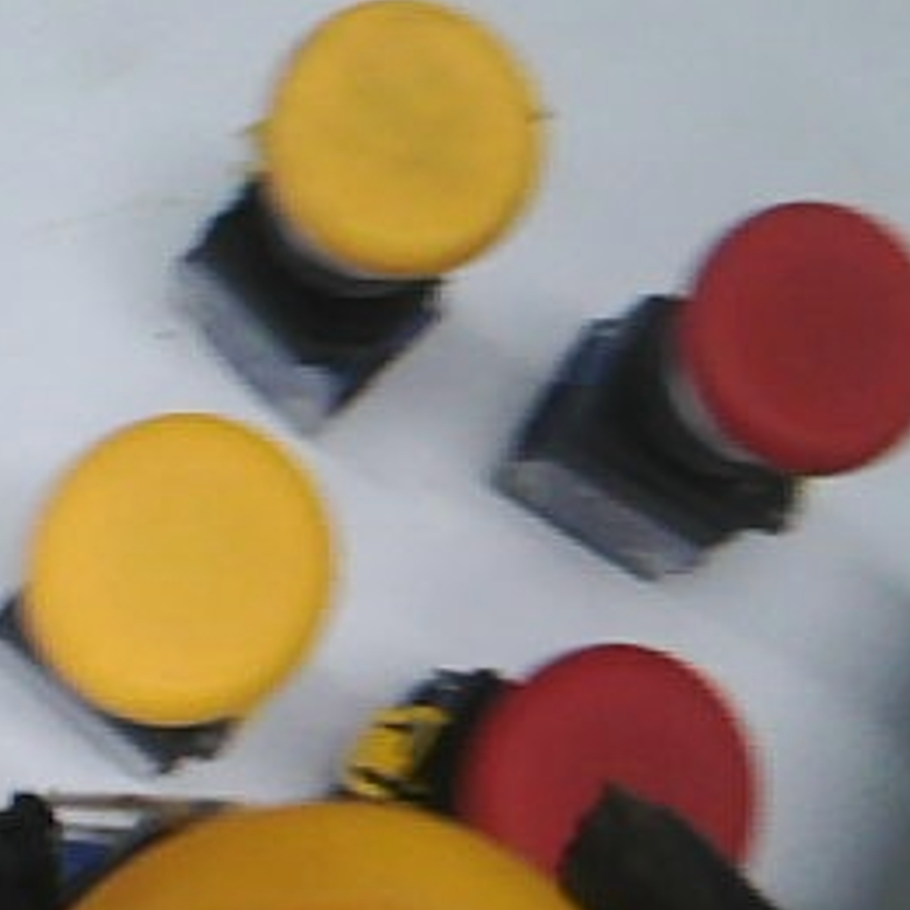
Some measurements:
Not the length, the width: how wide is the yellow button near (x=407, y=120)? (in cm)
Roughly 3.7 cm.
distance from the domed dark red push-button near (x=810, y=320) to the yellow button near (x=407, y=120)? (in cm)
Roughly 6.0 cm.
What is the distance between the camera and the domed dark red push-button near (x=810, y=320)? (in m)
Roughly 0.230 m.
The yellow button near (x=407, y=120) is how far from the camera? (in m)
Roughly 0.223 m.
